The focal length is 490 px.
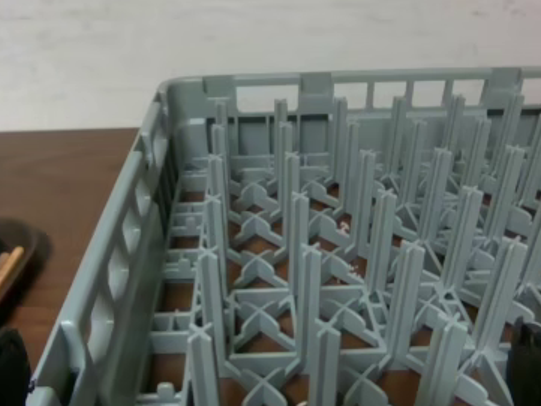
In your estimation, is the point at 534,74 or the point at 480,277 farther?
the point at 534,74

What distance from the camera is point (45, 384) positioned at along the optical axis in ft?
0.589

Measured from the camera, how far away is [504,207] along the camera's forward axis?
372mm

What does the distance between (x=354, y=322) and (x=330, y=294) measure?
0.029 m

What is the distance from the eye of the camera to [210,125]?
475 millimetres

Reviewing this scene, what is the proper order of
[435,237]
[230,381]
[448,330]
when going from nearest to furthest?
[448,330] → [230,381] → [435,237]

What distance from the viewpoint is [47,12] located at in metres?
0.527

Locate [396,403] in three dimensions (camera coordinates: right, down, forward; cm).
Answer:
(7.0, 11.1, 27.3)

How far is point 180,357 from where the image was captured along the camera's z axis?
30.1cm

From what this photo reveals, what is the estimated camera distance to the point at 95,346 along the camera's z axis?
0.224 m

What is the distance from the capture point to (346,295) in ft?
1.084

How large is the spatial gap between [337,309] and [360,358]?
0.041m

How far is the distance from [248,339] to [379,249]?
0.334 ft

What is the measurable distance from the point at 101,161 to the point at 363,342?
1.190 feet

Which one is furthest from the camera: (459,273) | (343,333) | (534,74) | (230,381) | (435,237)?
(534,74)

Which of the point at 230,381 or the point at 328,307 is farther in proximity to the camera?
the point at 328,307

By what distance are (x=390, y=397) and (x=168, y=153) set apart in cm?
26.4

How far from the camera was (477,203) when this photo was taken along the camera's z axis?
12.11 inches

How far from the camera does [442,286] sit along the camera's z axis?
33.6 centimetres

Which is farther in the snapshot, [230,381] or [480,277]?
[480,277]

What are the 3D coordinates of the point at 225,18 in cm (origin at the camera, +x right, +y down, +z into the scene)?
(-5.0, -20.6, 53.7)

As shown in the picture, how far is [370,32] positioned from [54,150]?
388 mm

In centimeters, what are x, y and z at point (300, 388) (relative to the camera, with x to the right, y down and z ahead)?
(1.7, 10.5, 27.7)
